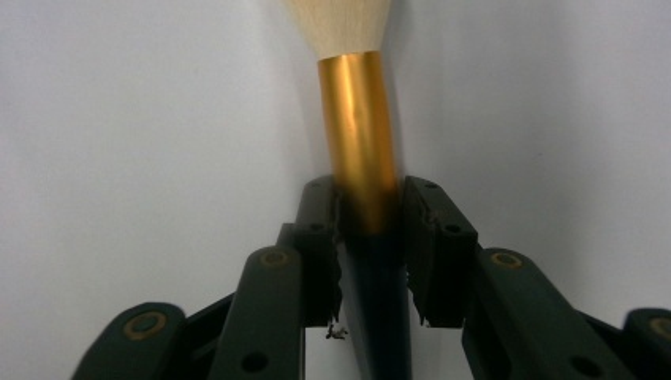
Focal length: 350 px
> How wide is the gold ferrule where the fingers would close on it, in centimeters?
1.5
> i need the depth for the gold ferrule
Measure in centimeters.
7.9
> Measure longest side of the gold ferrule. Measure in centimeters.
4.2
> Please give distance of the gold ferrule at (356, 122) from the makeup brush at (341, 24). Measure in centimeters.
2.2
